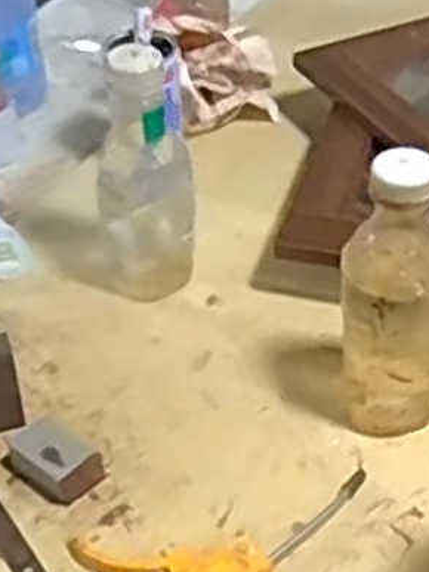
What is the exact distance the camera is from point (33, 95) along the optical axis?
1.085 m

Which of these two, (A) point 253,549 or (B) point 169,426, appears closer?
(A) point 253,549

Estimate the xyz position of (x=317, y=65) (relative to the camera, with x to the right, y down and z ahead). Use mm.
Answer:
(95, -202, 972)

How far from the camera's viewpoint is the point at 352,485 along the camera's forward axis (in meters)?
0.679

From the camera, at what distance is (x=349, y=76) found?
957 millimetres

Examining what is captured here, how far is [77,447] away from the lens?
69.5 centimetres

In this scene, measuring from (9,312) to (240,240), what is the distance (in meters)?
0.208

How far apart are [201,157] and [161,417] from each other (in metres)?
0.330

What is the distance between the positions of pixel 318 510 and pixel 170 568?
107 mm

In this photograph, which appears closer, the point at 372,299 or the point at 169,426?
the point at 372,299

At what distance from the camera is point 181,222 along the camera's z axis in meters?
0.831

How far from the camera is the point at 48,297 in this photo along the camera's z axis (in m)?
0.844

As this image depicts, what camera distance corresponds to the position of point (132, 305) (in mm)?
840

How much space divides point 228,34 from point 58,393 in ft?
1.632

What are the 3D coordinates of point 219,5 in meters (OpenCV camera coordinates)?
(0.007, -0.318, 1.213)

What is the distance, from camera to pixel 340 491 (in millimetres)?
678

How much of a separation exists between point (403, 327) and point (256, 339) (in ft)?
0.585

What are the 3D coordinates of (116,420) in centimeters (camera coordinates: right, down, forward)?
(-6.9, 9.6, 74.7)

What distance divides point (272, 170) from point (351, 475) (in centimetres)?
38.5

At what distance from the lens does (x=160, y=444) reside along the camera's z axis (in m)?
0.730
